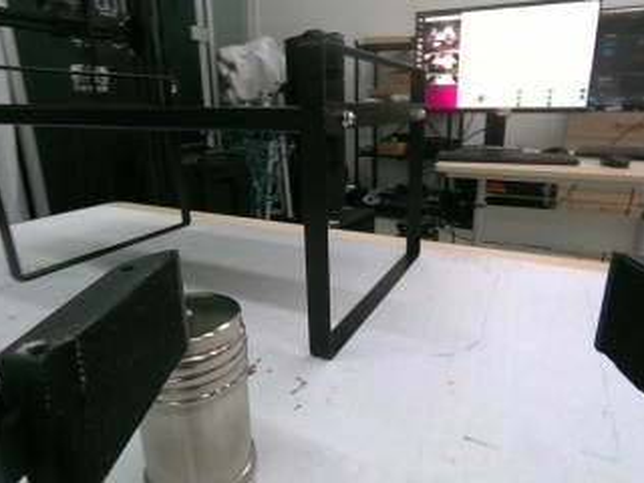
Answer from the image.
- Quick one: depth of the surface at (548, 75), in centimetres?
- About 142.1 cm
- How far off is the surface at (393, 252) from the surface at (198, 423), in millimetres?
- About 329 mm
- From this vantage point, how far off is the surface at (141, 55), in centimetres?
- About 146.1 cm
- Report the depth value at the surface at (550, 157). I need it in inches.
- About 50.1 in
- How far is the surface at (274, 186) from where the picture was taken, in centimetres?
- About 248.9 cm
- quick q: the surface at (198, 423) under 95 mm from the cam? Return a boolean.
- False
